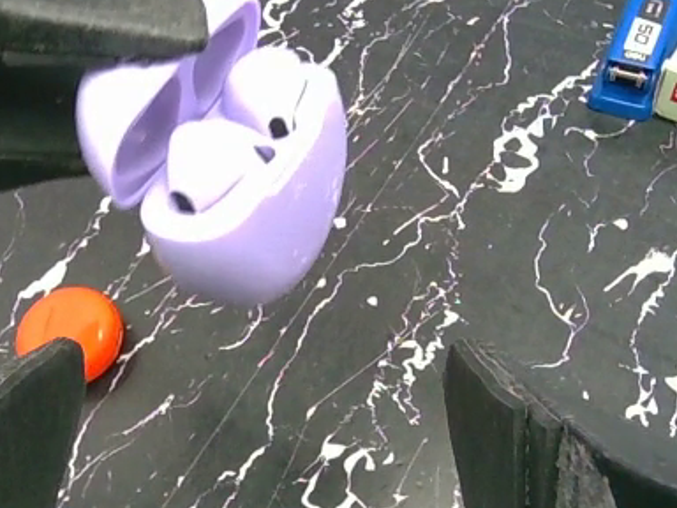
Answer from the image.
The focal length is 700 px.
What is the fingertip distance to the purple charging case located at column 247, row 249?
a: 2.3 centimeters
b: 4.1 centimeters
b
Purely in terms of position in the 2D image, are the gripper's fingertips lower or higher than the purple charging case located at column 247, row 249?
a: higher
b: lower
b
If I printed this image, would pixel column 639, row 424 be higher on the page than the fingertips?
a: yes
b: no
b
